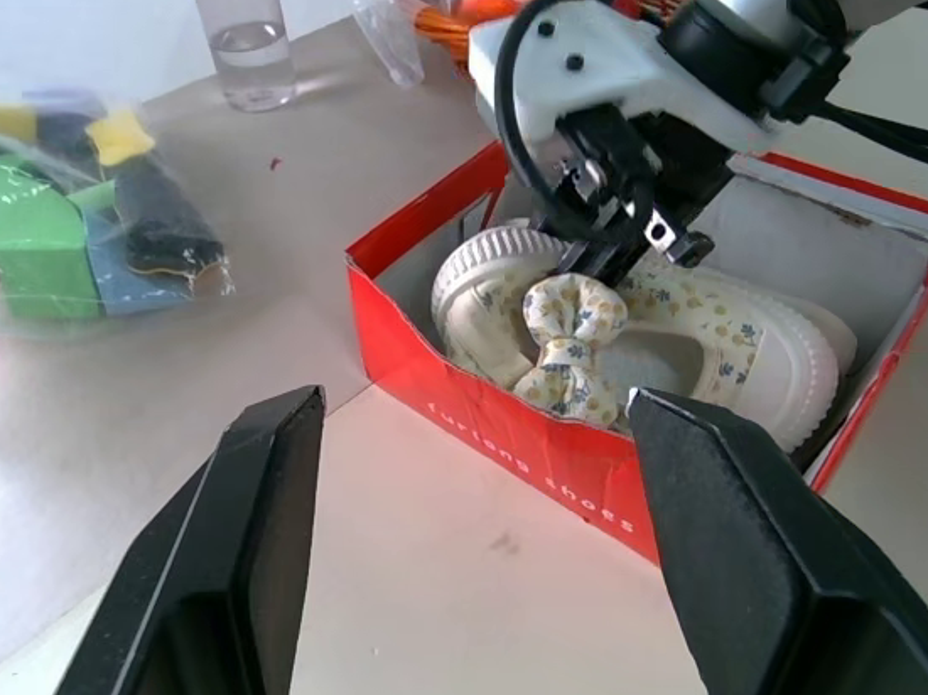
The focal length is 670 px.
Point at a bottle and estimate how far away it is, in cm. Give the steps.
Pixel: (238, 4)
Opposite edges: (210, 43), (284, 28)
Size in pixels = sqrt((284 - 210)^2 + (43 - 28)^2) = 76 px
True size ≈ 5.7 cm
Depth = focal length * true size / size in pixels = 670 * 5.7 / 76 = 50.2 cm
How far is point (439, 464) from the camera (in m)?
0.304
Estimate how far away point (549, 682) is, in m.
0.238
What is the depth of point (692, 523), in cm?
8.1
